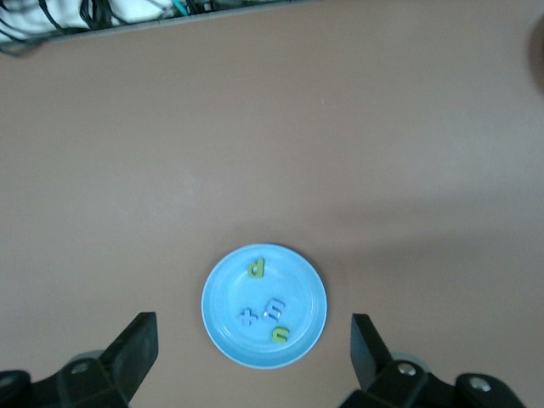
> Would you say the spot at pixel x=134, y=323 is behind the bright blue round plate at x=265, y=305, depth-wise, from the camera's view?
No
